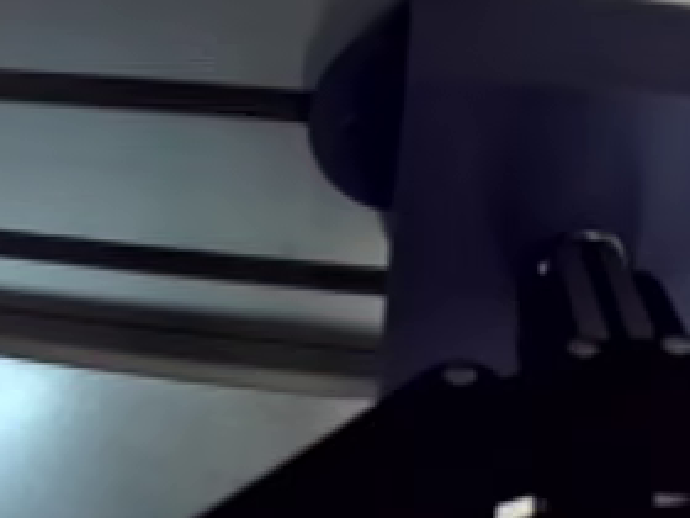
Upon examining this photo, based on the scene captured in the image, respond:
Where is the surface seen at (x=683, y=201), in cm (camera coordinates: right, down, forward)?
(6.3, -1.0, 16.9)

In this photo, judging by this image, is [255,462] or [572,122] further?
[255,462]

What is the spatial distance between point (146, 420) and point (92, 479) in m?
0.036

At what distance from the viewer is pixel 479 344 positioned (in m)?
0.185

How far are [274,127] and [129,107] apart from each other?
39mm

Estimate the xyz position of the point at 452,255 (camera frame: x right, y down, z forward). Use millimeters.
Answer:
(20, -1, 176)

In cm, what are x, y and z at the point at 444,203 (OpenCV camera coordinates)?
(1.8, -1.0, 17.1)

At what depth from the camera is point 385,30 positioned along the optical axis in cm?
22.4

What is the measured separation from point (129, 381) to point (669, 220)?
0.169 metres

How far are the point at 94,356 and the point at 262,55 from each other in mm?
106

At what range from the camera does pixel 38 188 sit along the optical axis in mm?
258

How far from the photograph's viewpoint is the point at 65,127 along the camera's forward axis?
9.72 inches

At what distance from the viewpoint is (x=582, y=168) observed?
0.546 ft

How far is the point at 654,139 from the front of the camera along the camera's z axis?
0.534 ft

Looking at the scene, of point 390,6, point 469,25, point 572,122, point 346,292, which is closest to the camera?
point 572,122

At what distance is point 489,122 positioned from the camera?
0.163 meters

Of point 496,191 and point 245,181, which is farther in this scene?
point 245,181

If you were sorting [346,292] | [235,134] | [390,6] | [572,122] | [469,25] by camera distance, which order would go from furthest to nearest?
[346,292]
[235,134]
[390,6]
[469,25]
[572,122]

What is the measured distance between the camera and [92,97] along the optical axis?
0.804 feet

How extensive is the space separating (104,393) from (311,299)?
0.070 metres

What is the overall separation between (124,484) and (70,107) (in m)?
0.126

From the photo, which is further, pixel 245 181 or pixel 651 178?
pixel 245 181

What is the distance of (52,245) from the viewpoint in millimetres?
269
